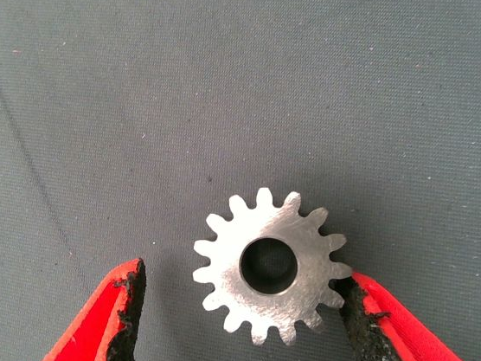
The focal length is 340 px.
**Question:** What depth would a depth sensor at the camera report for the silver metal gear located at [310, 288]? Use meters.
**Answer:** 0.085

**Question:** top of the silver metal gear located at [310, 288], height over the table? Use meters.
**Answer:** 0.026

